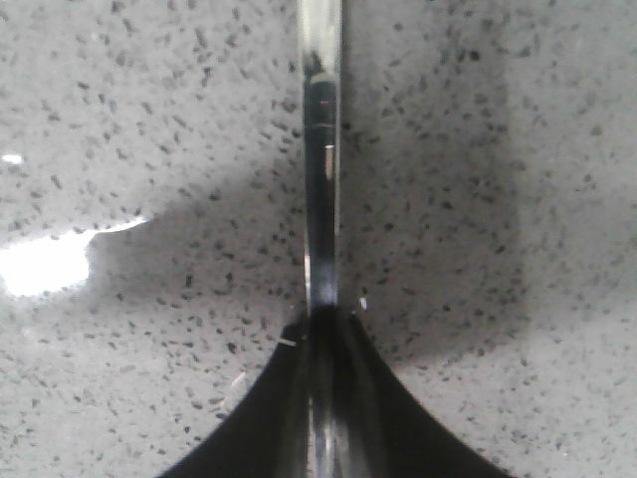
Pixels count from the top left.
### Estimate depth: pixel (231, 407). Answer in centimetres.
13.0 cm

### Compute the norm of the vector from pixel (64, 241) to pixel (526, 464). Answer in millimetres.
138 mm

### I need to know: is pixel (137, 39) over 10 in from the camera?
no

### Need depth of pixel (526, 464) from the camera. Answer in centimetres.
14.2 cm

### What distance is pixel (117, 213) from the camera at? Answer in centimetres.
11.2 cm

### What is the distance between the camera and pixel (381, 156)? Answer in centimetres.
11.2 cm

